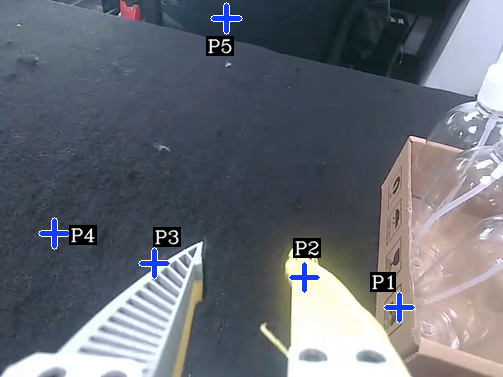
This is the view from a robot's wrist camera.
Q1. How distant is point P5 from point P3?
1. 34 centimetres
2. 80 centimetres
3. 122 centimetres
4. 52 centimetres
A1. 4.

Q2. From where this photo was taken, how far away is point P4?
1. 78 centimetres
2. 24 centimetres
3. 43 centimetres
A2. 2.

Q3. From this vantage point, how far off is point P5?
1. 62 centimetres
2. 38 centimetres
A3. 1.

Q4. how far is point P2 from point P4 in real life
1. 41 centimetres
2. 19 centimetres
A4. 2.

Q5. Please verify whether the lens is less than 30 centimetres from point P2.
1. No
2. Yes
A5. 2.

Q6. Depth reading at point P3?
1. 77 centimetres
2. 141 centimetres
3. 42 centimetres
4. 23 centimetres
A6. 4.

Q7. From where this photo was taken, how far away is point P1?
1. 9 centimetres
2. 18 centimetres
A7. 2.

